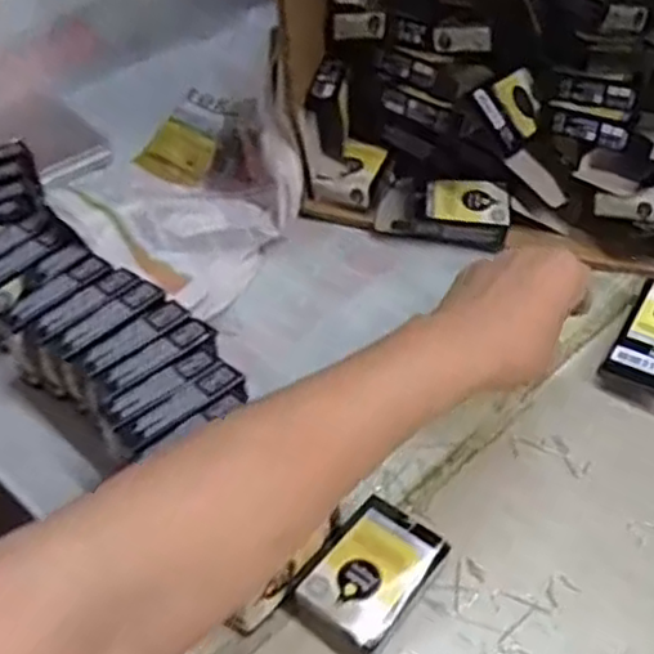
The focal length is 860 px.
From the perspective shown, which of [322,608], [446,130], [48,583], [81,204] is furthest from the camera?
[446,130]

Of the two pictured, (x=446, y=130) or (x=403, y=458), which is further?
(x=446, y=130)

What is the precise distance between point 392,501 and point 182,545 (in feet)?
0.709

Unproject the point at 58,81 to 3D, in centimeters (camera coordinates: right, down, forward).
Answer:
(-23.6, -21.8, 80.1)

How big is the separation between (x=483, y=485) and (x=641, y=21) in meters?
0.402

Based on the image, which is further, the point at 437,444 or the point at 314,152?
the point at 314,152

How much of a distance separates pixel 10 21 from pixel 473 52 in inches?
15.28

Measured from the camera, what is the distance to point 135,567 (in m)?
0.293

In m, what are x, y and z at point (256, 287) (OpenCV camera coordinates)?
(-0.050, -0.028, 0.638)

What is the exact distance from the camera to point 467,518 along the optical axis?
0.492 meters

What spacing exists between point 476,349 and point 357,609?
0.148 metres

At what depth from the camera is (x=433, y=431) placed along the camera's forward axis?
0.535m

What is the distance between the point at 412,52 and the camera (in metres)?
0.691

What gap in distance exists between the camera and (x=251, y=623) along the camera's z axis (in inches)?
17.59

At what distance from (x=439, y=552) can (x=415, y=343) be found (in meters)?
0.127

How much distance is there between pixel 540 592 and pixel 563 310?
0.155 metres

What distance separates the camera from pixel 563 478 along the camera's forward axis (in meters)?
0.512

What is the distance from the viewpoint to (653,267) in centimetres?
63.2

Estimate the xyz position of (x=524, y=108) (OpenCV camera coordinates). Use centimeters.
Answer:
(15.4, -17.0, 66.0)

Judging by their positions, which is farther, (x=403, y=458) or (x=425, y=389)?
(x=403, y=458)

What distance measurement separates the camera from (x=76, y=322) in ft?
1.746

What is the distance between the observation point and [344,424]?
360mm

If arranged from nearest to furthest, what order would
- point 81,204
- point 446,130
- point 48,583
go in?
point 48,583
point 81,204
point 446,130
